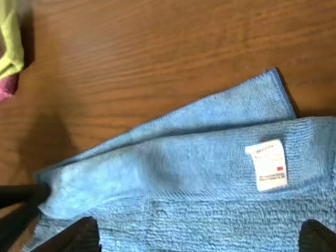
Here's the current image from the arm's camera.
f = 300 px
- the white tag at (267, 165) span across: 2.1 centimeters.
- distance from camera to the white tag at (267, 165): 19.9 centimeters.
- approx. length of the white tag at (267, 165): 3.1 centimeters.
